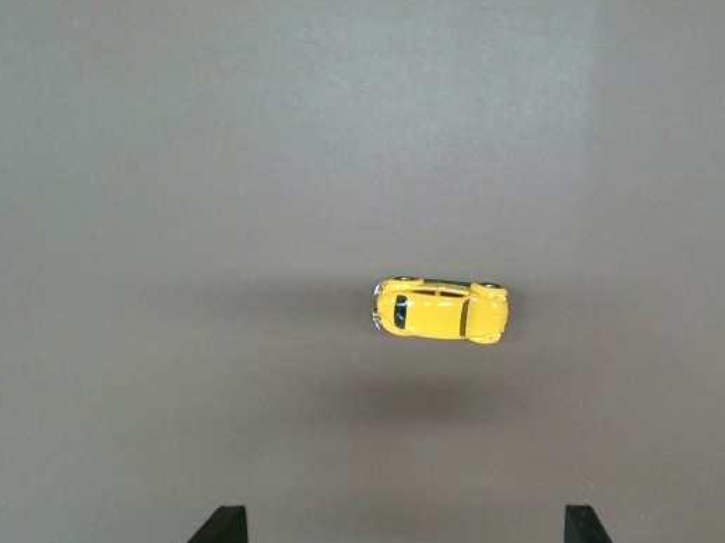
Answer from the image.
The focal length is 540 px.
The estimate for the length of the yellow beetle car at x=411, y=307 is 0.11 meters.
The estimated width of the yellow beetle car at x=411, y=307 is 0.05 meters.
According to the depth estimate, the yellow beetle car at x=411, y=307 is 0.42 meters from the camera.
